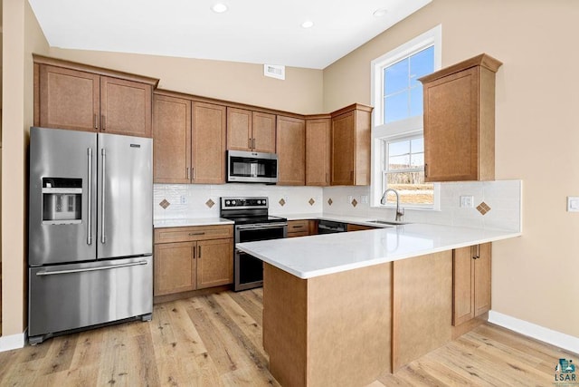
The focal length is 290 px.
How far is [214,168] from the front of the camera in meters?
3.74

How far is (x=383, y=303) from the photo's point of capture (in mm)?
1817

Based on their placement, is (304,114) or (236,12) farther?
(304,114)

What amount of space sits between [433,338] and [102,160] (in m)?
3.03

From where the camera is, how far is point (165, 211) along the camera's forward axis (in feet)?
12.2

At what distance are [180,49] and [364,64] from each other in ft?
7.99

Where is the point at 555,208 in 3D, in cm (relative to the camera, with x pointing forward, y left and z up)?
(229, -208, -11)

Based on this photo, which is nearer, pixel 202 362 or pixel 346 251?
pixel 346 251

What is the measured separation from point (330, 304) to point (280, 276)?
0.33m

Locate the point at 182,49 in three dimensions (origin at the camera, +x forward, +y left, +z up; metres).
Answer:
(3.68, 1.35, 1.81)

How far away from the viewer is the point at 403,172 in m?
3.70

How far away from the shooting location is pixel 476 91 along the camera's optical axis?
2.52 meters

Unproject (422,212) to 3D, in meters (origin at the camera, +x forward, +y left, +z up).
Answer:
(3.29, -1.50, -0.21)

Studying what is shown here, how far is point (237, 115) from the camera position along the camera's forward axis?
3.89 meters

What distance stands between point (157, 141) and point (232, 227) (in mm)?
1323

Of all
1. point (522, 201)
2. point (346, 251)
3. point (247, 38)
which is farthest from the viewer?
point (247, 38)

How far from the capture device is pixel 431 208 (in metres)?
3.29

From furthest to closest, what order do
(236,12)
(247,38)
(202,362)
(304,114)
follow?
(304,114), (247,38), (236,12), (202,362)

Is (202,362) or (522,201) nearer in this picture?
(202,362)

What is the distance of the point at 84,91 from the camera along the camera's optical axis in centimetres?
273

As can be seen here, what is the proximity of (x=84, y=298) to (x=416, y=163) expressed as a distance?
3.65 m

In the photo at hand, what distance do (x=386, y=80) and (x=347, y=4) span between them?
1.19m

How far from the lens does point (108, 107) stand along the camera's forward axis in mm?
2830
